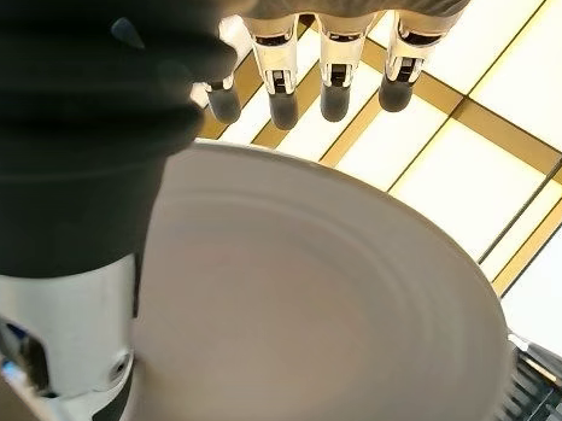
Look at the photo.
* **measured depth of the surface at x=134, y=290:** 2.9in
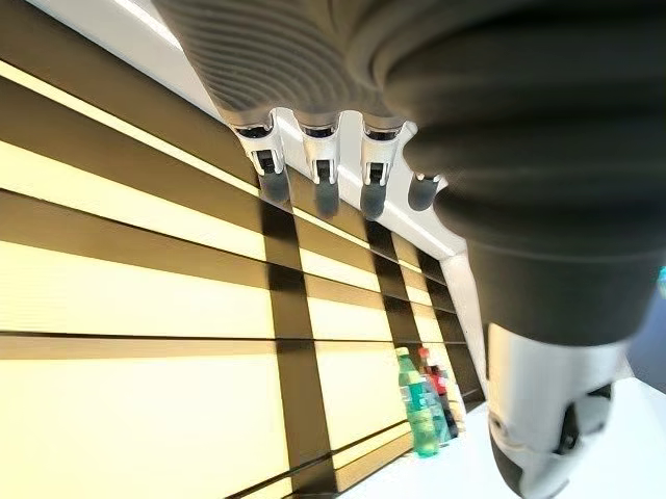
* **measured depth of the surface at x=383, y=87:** 2.4in
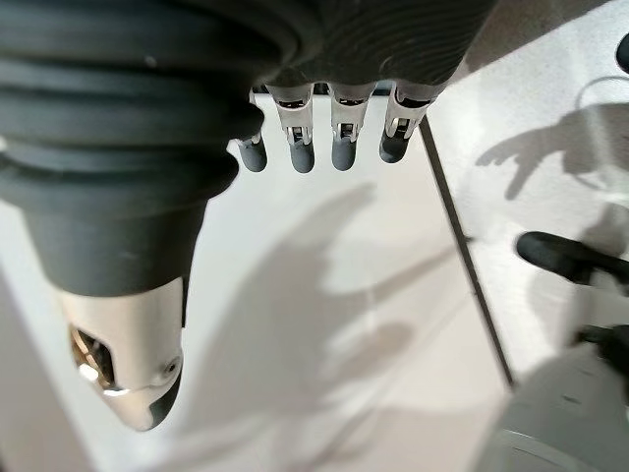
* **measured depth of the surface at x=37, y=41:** 1.5in
